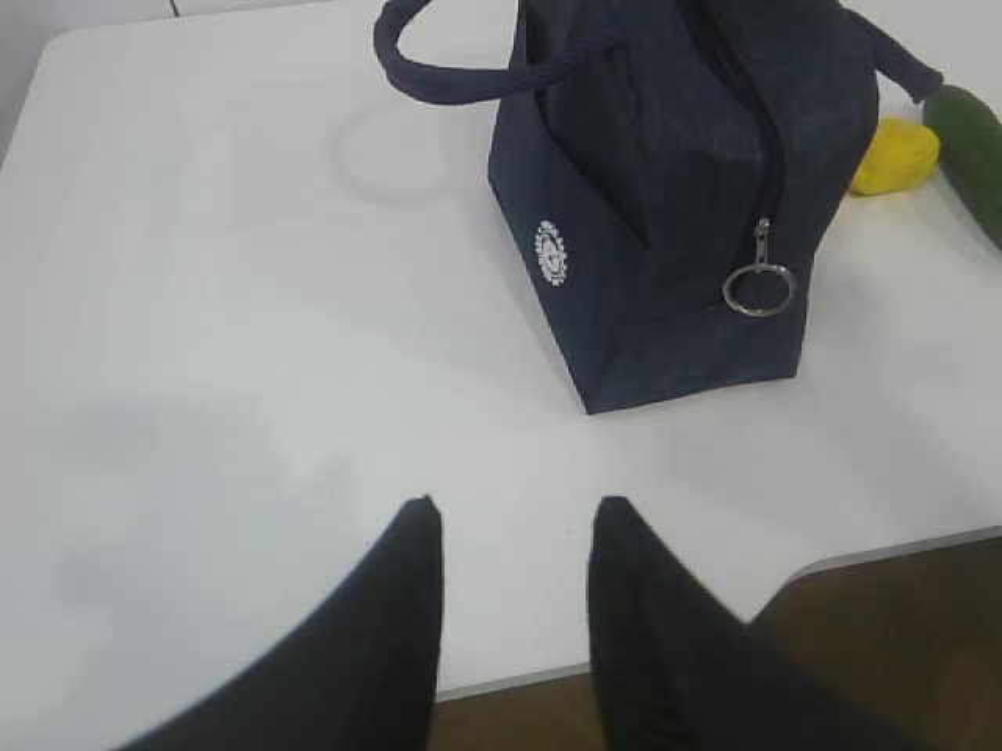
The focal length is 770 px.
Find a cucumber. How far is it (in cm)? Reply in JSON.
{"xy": [965, 124], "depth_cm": 51.4}
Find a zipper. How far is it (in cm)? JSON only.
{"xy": [711, 38], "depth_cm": 32.2}
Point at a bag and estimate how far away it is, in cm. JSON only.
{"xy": [683, 140], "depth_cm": 28.6}
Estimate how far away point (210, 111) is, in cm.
58.0
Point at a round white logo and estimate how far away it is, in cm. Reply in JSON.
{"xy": [551, 254], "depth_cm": 39.2}
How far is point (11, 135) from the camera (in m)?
0.600
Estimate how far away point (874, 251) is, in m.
0.482
